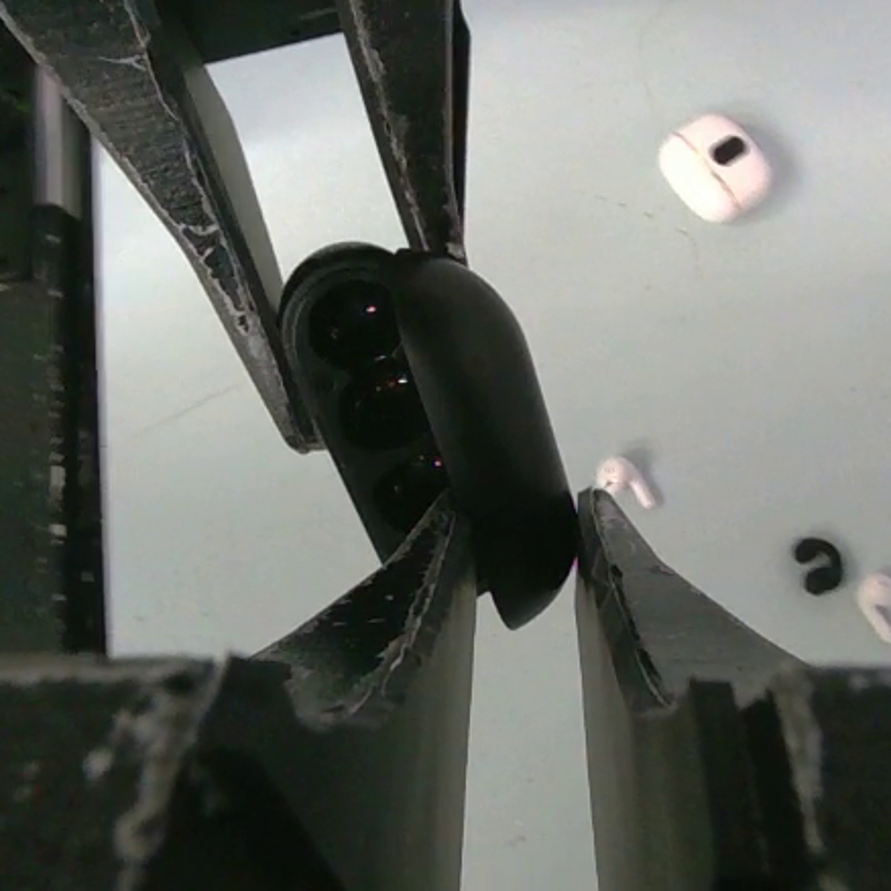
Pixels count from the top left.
Q1. How much more must the gripper move forward for its fingers to be level with the earbud near column 621, row 468 in m?
A1. roughly 0.161 m

Q2. Q: lateral offset of the earbud near column 621, row 468 from the end effector's fingertips. I need it in m.
A2. 0.044 m to the right

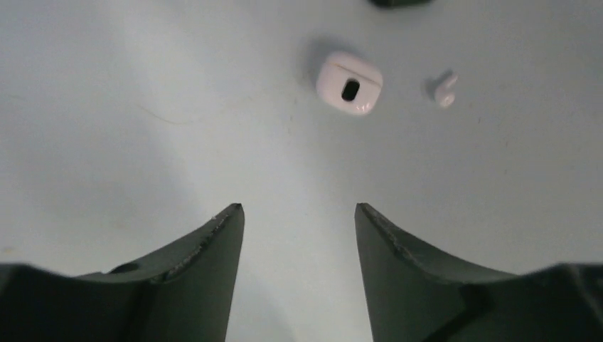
Q3. How much more must the gripper move forward for its fingers to be level with the small white plastic case near column 350, row 80 in m?
A3. roughly 0.139 m

Q4. Q: lateral offset of the small white plastic case near column 350, row 80 from the end effector's fingertips. I need it in m.
A4. 0.041 m to the right

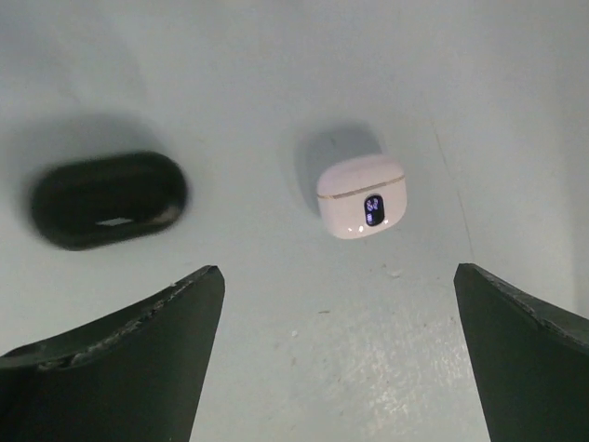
Q5. How much more must the gripper move forward for its fingers to be level with the white charging case near column 361, row 188 in m?
A5. roughly 0.077 m

Q6. Q: lateral offset of the black oval case near column 106, row 200 from the end effector's fingertips. I need it in m.
A6. 0.101 m to the left

